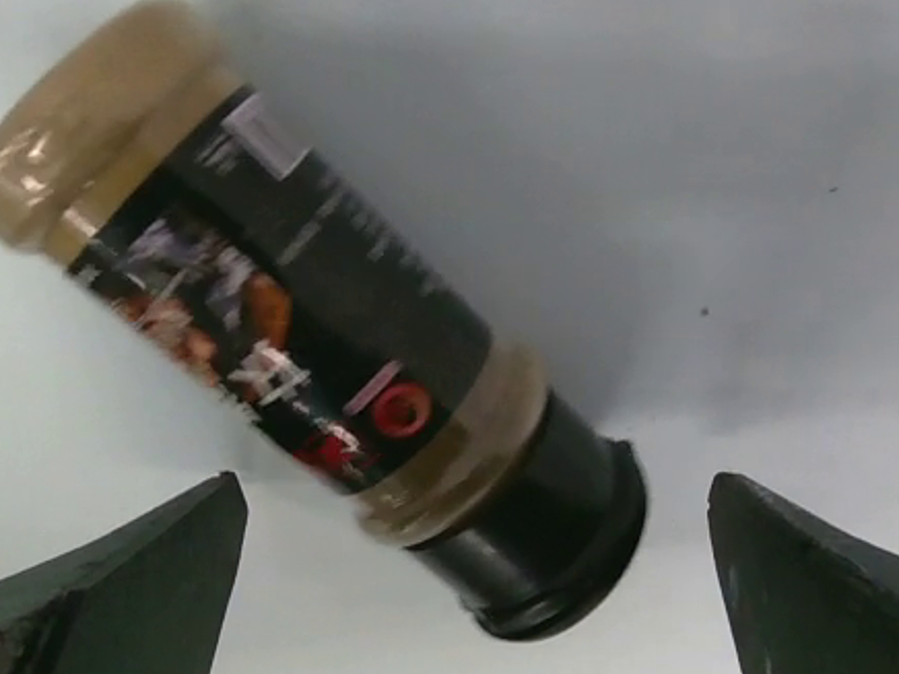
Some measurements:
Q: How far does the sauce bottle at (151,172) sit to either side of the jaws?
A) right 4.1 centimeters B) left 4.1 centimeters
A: B
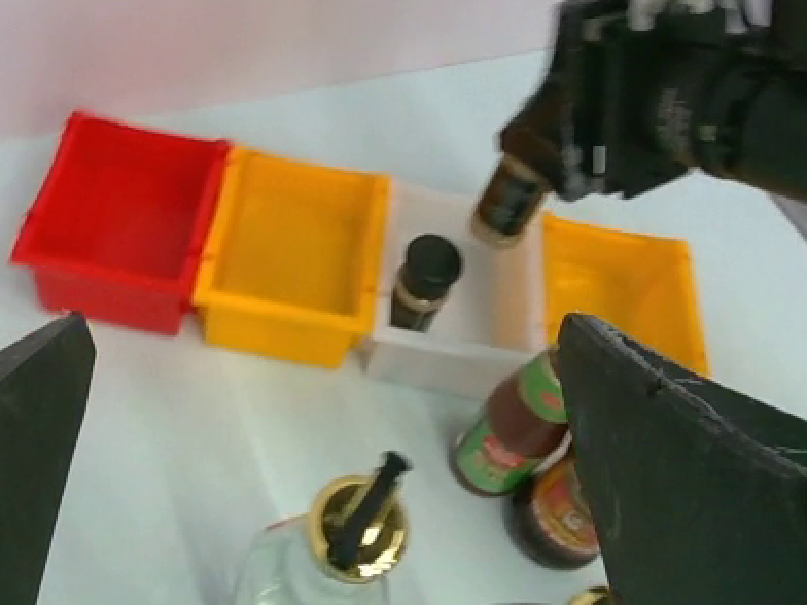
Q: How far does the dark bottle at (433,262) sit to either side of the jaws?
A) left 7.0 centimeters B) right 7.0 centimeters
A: B
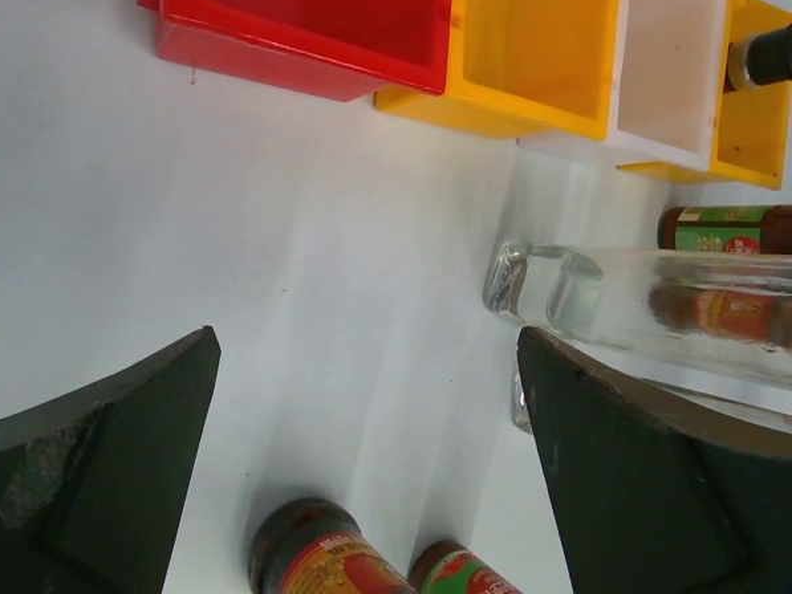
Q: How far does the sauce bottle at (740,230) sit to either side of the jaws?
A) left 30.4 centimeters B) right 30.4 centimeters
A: B
